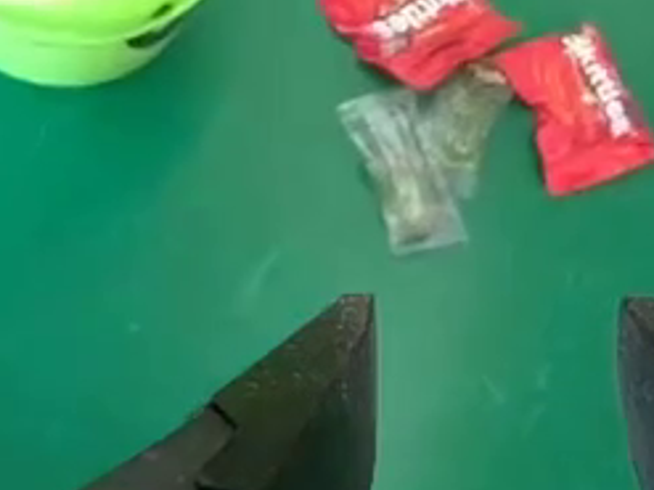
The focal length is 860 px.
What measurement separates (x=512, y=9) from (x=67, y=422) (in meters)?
0.286

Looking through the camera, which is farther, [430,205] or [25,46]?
[430,205]

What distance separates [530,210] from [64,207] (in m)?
0.212

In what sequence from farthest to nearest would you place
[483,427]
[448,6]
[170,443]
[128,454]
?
[448,6]
[483,427]
[128,454]
[170,443]

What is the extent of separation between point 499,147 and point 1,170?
0.224m

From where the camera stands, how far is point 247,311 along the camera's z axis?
378mm

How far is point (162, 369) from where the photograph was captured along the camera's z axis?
1.206 ft

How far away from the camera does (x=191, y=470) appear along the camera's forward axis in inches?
2.59

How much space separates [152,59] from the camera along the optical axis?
0.392m

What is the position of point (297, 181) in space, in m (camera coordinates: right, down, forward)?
(-0.012, -0.029, 0.394)

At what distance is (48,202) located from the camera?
0.374 m

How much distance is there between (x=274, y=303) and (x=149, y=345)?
0.054m

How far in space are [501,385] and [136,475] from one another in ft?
1.119

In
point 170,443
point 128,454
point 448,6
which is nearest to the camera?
point 170,443

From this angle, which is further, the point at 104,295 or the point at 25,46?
the point at 104,295

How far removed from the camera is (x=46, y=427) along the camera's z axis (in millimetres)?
356

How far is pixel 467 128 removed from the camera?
0.408 meters

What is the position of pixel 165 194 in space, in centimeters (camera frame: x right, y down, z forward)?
(-6.9, -2.3, 38.3)

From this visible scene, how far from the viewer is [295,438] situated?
0.070 meters

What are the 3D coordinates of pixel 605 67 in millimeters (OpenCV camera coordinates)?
(143, -91, 423)

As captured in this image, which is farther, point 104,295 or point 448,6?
point 448,6

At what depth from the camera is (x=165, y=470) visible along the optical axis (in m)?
0.066

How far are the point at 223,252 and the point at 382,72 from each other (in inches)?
4.55
